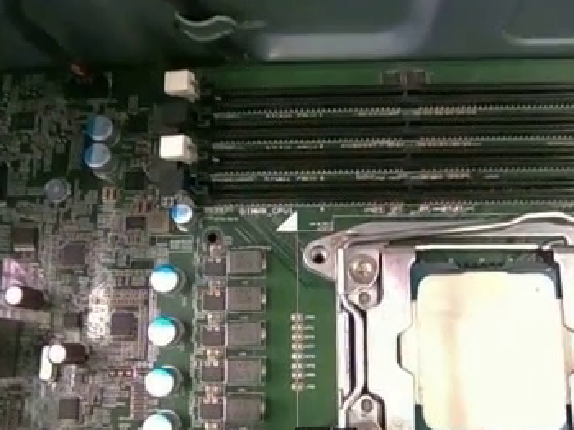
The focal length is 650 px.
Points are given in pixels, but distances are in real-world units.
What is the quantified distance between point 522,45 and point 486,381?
0.334 ft

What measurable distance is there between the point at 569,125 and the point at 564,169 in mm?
14

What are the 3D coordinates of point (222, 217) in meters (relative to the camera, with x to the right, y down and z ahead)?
(-0.020, 0.001, 0.199)

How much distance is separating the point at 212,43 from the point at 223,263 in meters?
0.068

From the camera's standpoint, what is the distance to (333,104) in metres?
0.203

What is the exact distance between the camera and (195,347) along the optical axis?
0.191 meters

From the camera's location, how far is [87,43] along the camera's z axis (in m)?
0.197

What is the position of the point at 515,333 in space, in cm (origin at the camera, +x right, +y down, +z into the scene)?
(6.3, 3.3, 17.9)

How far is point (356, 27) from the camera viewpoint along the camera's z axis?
0.196 meters

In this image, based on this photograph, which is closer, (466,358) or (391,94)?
(466,358)

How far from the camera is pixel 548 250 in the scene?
18.7 cm

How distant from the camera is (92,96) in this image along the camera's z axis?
211 mm

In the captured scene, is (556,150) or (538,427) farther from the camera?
(556,150)

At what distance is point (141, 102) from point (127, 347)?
77 millimetres

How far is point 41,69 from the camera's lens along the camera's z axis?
21.3 centimetres

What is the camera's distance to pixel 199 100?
0.642 feet

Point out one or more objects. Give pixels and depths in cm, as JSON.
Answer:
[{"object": "metal-framed socket", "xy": [361, 291], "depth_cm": 18.8}, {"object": "green motherboard", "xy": [264, 340], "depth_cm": 18.8}, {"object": "cpu", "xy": [492, 350], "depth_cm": 17.9}]
